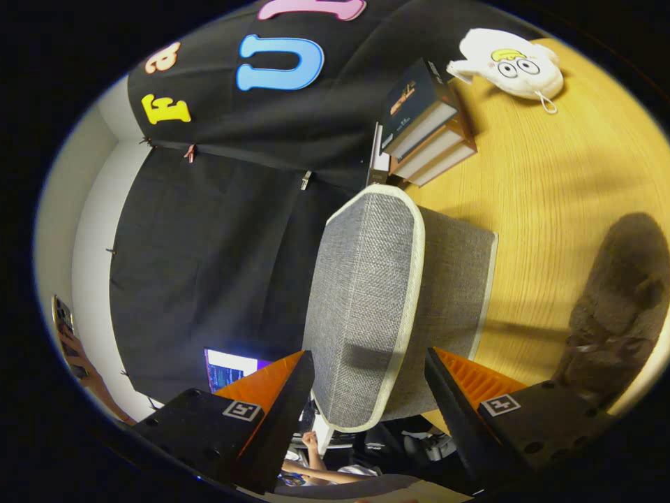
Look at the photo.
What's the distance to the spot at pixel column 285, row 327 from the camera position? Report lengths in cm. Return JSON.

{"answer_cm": 107}

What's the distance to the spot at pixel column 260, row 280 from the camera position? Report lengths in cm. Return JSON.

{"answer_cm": 106}

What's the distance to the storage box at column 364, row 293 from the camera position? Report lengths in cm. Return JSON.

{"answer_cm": 18}

